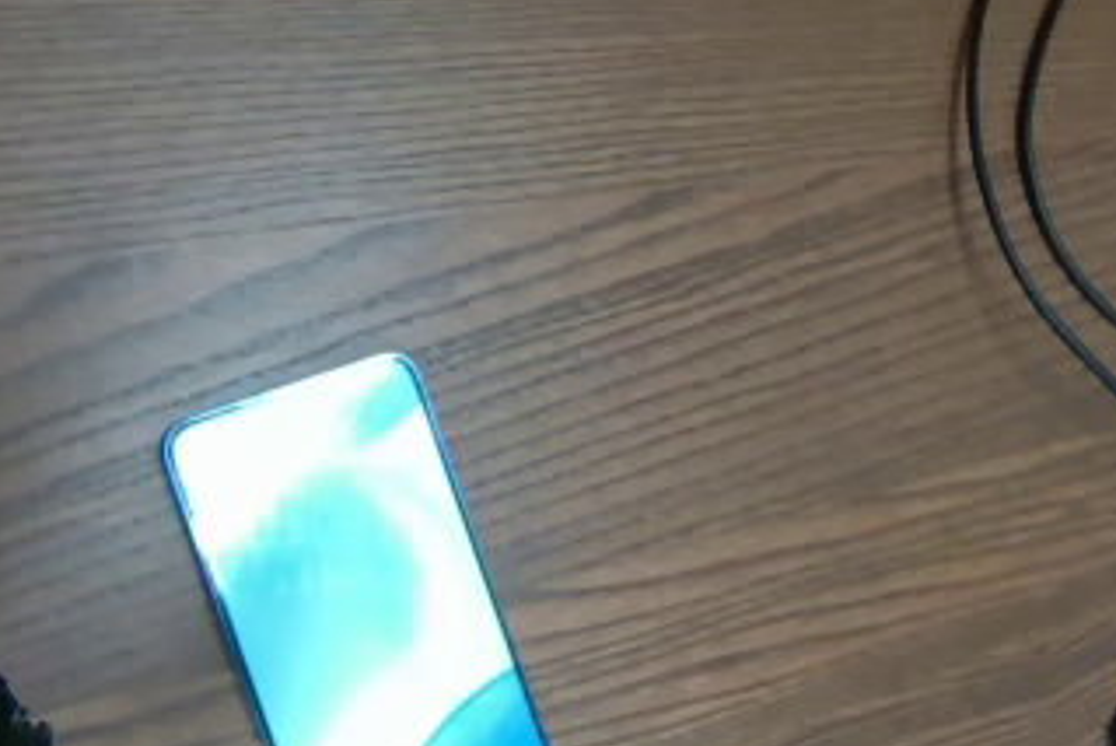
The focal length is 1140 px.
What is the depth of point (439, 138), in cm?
36.4
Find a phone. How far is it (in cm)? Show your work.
Position in the image: (320, 502)
Edges: (252, 696), (500, 610)
Size in the image = √((500 − 252)² + (696 − 610)²) = 262 px
Actual size ≈ 7.3 cm
Distance from the camera = focal length × actual size / size in the image = 1140 × 7.3 / 262 = 31.8 cm
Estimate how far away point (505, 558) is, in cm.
35.2
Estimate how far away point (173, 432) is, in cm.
31.4
